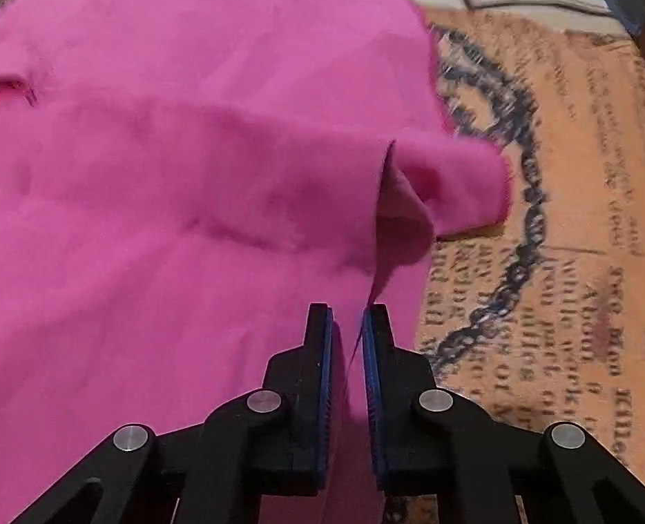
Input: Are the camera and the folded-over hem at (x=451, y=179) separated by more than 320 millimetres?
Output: nope
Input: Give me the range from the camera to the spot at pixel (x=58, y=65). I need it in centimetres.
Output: approximately 13.7 centimetres
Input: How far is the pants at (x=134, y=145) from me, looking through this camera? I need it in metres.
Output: approximately 0.128 metres
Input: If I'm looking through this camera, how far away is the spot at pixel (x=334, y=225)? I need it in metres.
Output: approximately 0.124 metres
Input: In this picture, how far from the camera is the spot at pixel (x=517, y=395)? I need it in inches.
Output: approximately 4.8 inches
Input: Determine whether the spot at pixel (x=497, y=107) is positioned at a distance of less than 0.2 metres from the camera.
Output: yep
